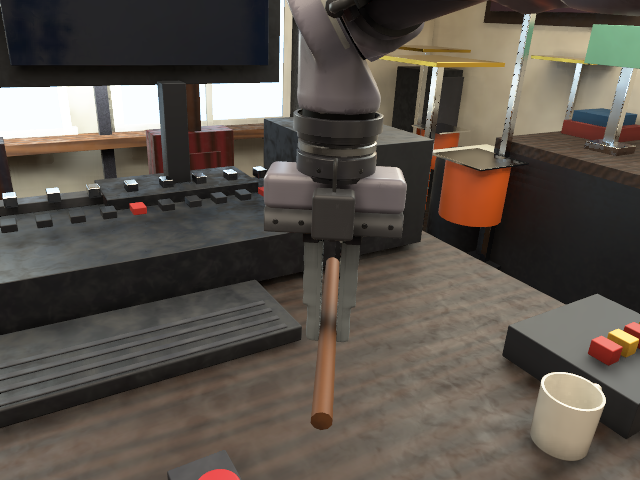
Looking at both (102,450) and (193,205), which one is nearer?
(102,450)

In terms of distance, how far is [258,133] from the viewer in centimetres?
353.8

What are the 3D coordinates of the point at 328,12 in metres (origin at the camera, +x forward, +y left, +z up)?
(0.313, -0.005, 0.136)

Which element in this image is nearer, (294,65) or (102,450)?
(102,450)

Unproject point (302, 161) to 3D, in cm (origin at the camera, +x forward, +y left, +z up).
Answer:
(40.3, 1.3, 6.0)

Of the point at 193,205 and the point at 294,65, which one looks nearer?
the point at 193,205

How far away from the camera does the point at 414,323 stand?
1.111m

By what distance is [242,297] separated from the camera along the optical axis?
3.637 feet

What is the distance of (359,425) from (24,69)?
1058mm

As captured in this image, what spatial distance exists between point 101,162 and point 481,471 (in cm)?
320.2

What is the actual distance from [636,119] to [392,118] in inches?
71.78

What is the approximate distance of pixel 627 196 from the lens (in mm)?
2350

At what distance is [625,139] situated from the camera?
296.6 cm

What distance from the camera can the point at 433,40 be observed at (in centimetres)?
436.4

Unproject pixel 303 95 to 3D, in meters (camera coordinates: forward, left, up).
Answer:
(0.384, 0.012, 0.106)

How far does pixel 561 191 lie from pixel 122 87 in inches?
100.92

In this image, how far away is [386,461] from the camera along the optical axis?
75.9cm

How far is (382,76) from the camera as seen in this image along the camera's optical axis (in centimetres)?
424.9

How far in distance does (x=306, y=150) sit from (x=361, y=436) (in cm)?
55.3

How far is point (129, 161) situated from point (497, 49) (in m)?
2.730

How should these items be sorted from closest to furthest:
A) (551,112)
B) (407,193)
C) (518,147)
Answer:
(407,193)
(518,147)
(551,112)

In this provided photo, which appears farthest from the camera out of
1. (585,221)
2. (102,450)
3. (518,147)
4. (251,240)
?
(518,147)

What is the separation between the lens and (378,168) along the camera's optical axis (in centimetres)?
43.2
